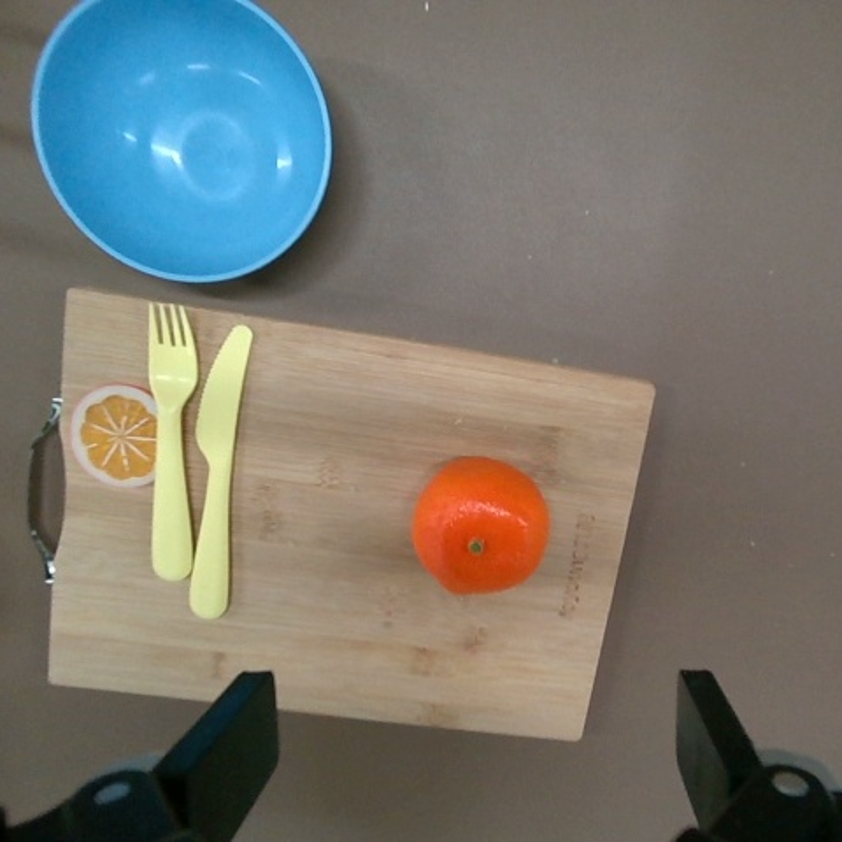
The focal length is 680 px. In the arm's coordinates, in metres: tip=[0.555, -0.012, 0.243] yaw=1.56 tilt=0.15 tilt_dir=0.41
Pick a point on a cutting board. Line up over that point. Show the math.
Cutting board: at (353, 416)
Going straight down, the gripper lands at: (477, 451)
Gap right in the image ≈ -0.070 m
Gap up in the image ≈ 0.018 m
Image right, in the arm's axes = (cos(yaw), sin(yaw)) = (cos(1.56), sin(1.56)) = (0.011, 1.000)
Image up, in the arm's axes = (-sin(yaw), cos(yaw)) = (-1.000, 0.011)
Move = gap right × image right + gap up × image up = -0.070 × (0.011, 1.000) + 0.018 × (-1.000, 0.011) = (-0.019, -0.070) m
New position = tip + move = (0.555, -0.012) + (-0.019, -0.070) = (0.536, -0.082) m
Distance to move = √((-0.019)² + (-0.070)²) = 0.073 m
Already lined up (within 0.02 m)? 0.073 ≥ 0.02, so no
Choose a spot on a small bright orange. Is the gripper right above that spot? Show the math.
Small bright orange: at (483, 518)
Going straight down, the gripper lands at: (477, 451)
Gap right in the image ≈ 0.001 m
Gap up in the image ≈ -0.025 m
Image right, in the arm's axes = (cos(yaw), sin(yaw)) = (cos(1.56), sin(1.56)) = (0.011, 1.000)
Image up, in the arm's axes = (-sin(yaw), cos(yaw)) = (-1.000, 0.011)
Move = gap right × image right + gap up × image up = 0.001 × (0.011, 1.000) + (-0.025) × (-1.000, 0.011) = (0.025, 0.001) m
New position = tip + move = (0.555, -0.012) + (0.025, 0.001) = (0.580, -0.011) m
Distance to move = √(0.025² + 0.001²) = 0.025 m
Lined up (within 0.02 m)? 0.025 ≥ 0.02, so no
